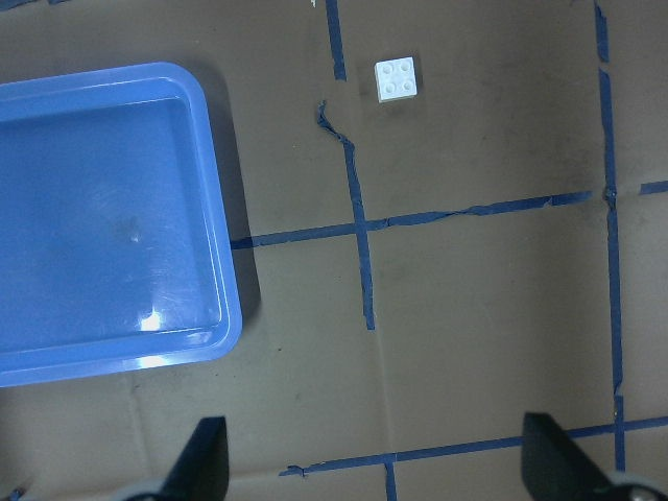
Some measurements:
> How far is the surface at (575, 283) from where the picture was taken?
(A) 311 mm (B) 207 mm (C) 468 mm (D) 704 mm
(C)
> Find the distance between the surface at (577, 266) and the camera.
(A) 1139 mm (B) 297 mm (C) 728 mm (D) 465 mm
(D)
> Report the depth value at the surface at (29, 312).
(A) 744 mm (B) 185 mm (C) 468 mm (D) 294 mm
(C)
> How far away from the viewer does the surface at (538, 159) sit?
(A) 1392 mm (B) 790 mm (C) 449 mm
(C)
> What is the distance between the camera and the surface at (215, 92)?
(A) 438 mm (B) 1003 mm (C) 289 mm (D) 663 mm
(A)
